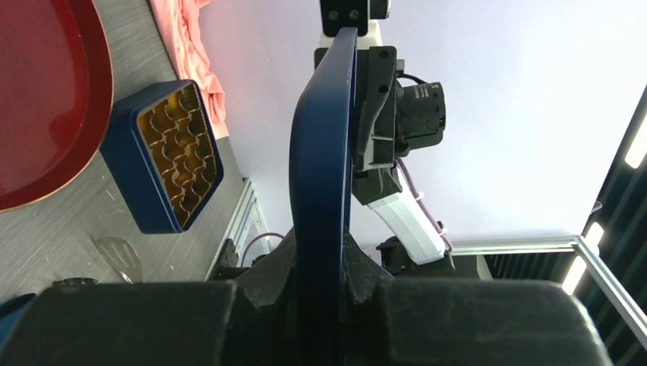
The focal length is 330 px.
At what distance from the camera does the red round tray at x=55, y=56 appear? 13.6 in or so.
Give me the side offset to the red round tray, measured from the fingertips. Roughly 11.1 in to the left.
